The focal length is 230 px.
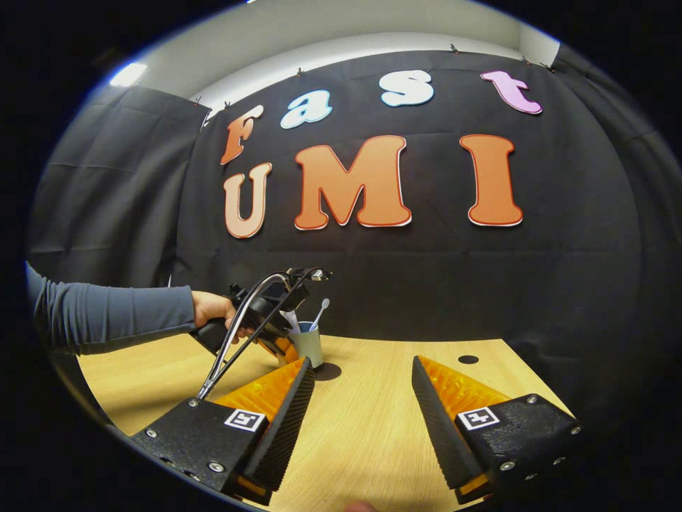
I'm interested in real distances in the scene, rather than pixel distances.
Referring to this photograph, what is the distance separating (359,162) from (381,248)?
28.8 centimetres

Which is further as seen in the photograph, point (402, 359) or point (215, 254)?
point (215, 254)

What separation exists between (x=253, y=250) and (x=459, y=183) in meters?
0.72

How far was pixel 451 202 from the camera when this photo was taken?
50.8cm

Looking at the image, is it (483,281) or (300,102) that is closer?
(483,281)

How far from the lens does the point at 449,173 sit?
1.639ft

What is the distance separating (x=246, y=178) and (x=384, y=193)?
1.886 ft

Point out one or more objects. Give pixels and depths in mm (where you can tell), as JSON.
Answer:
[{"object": "coaster", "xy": [330, 371], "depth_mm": 457}, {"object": "cup", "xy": [309, 345]}, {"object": "grey-blue sleeve", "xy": [109, 317]}]

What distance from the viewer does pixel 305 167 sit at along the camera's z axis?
679 millimetres

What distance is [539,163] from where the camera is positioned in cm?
37.9

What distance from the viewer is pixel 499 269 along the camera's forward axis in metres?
0.48

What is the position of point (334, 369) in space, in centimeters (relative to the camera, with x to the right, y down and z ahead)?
(-1.9, 29.5, 46.5)

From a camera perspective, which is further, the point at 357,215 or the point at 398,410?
the point at 357,215

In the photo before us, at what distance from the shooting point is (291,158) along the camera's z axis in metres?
0.71

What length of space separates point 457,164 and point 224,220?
0.88m

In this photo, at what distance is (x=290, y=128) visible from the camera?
0.72 meters

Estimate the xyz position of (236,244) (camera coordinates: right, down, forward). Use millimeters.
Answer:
(-413, -51, 834)

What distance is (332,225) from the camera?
65.5cm
